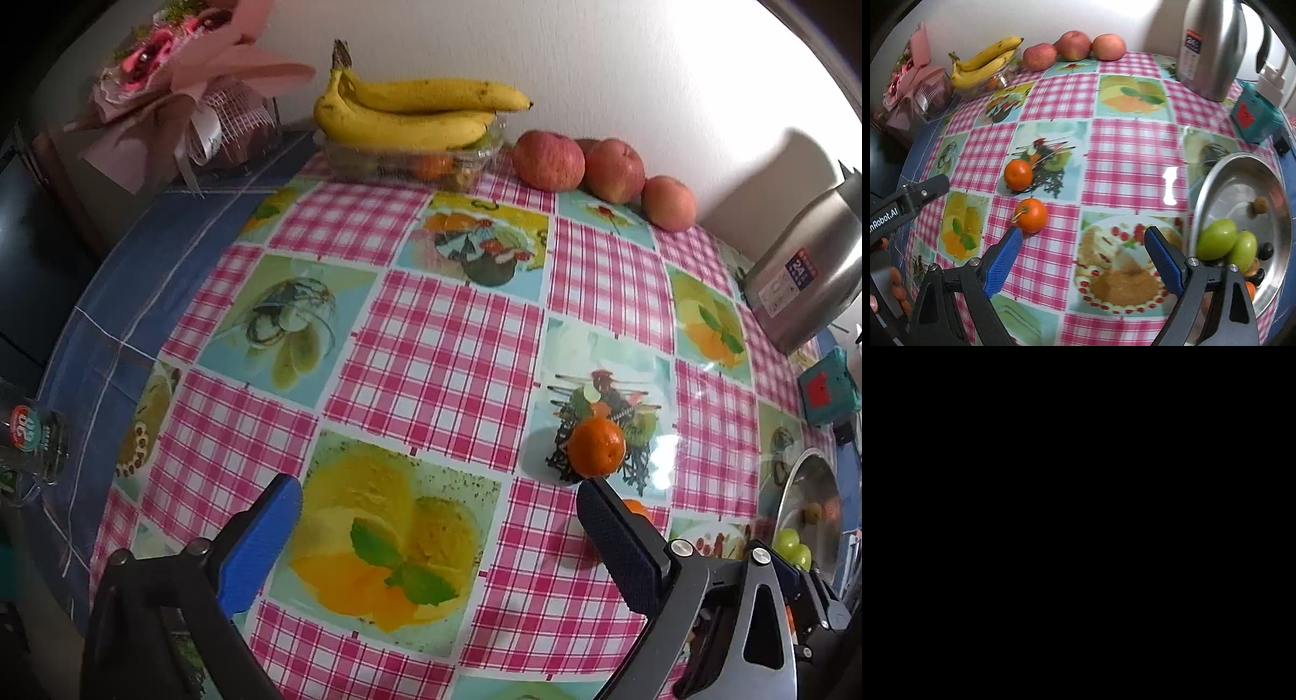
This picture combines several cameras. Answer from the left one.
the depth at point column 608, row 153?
25.7 cm.
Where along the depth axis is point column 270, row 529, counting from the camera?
8.2 cm.
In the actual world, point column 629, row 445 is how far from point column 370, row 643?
20.5 cm.
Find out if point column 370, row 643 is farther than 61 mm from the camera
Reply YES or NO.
YES.
